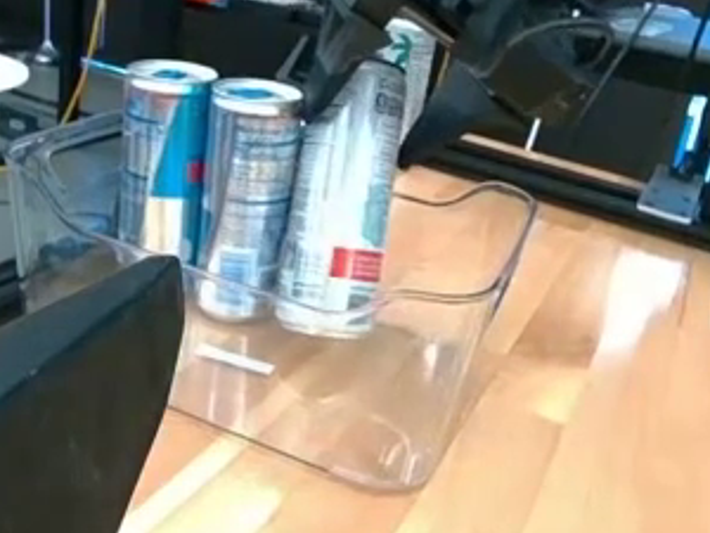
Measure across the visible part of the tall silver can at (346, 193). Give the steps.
Real size ~ 5.0 cm
Opposite edges: (294, 185), (390, 201)
Size in pixels = sqrt((390 - 294)**2 + (201 - 185)**2) = 97 px
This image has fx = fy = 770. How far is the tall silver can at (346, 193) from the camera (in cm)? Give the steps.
Depth = focal length * real size / size in pixels = 770 * 5.0 / 97 = 39.7 cm
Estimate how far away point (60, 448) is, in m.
0.074
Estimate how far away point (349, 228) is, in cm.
38.6
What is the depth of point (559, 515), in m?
0.356
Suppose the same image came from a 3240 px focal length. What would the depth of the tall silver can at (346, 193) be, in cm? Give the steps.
Depth = focal length * real size / size in pixels = 3240 * 5.0 / 97 = 167.0 cm
